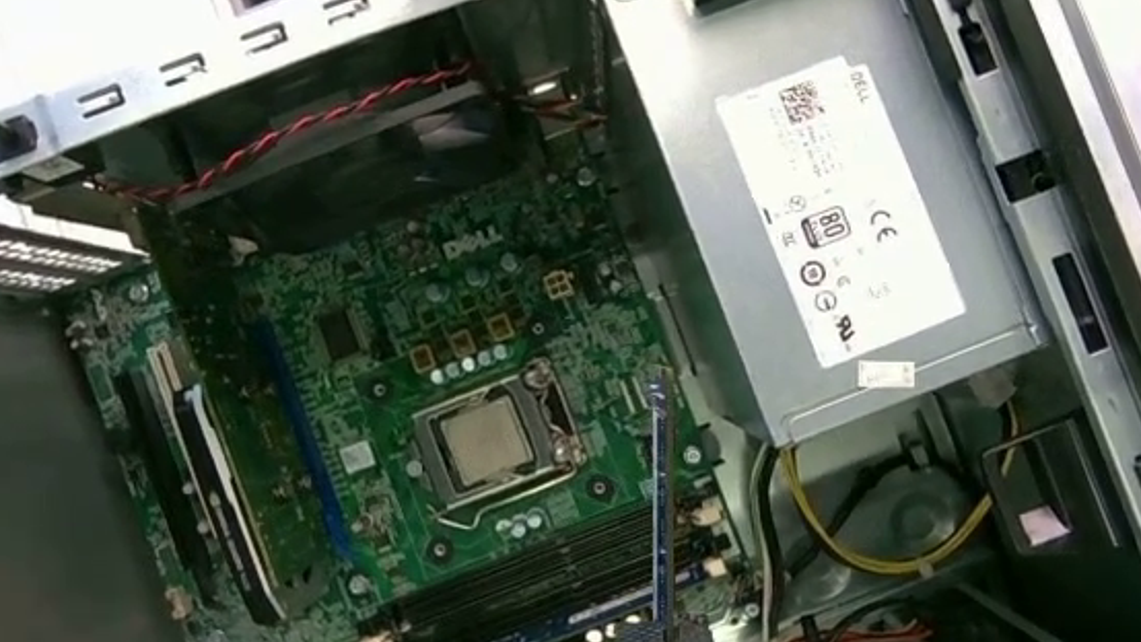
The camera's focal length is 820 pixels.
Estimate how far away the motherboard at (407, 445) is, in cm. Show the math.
Physical size ~ 23.9 cm
Opposite edges: (143, 524), (664, 369)
Size in pixels = sqrt((664 - 143)**2 + (524 - 369)**2) = 544 px
Depth = focal length * physical size / size in pixels = 820 * 23.9 / 544 = 36.0 cm
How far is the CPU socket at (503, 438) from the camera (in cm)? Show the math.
Physical size ~ 6.8 cm
Opposite edges: (424, 470), (569, 412)
Size in pixels = sqrt((569 - 424)**2 + (470 - 412)**2) = 156 px
Depth = focal length * physical size / size in pixels = 820 * 6.8 / 156 = 35.7 cm
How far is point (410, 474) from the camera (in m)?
0.354
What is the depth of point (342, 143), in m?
0.219
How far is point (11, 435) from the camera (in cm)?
30.8
